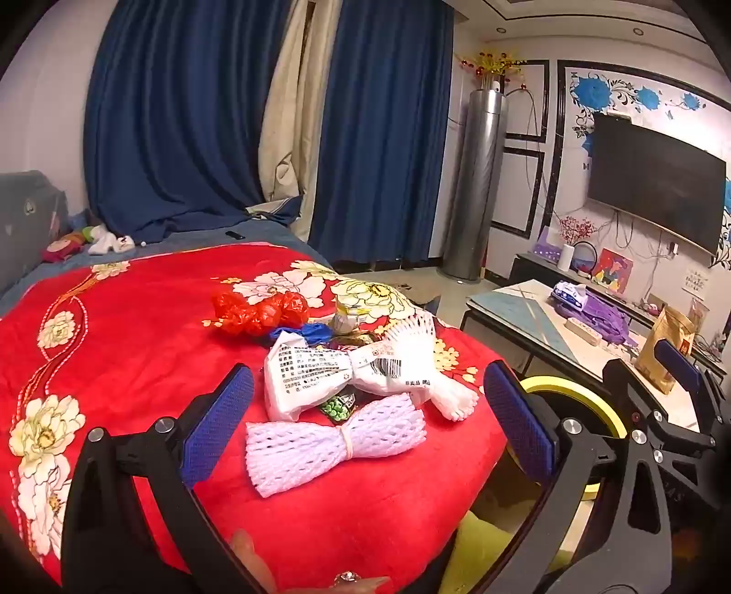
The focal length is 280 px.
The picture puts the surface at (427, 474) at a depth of 200 millimetres.
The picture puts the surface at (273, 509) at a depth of 146 millimetres.
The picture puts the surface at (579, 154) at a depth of 1600 millimetres.
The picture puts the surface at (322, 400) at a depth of 228 millimetres.
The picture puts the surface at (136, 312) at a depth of 341 millimetres.
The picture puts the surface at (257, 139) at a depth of 1434 millimetres.
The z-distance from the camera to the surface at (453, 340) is 412 millimetres.
